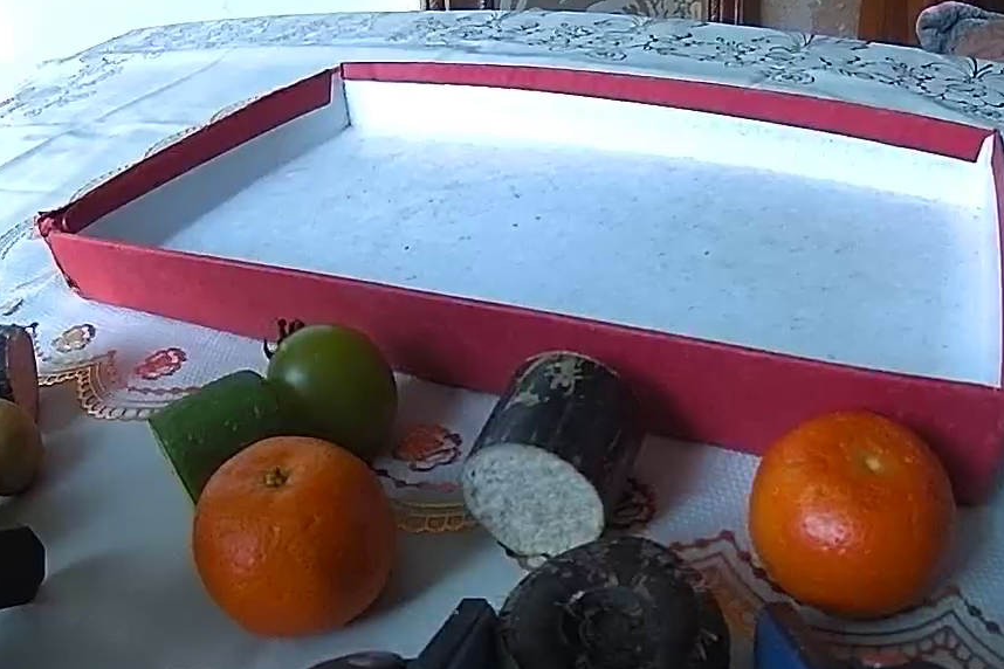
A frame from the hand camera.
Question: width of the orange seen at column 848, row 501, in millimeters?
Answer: That'd be about 41mm.

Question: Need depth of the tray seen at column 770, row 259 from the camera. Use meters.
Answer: Estimated at 0.292m.

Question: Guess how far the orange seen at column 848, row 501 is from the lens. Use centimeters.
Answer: 16.1cm or so.

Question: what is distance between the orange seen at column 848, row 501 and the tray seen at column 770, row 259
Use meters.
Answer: About 0.148m, straight-line.

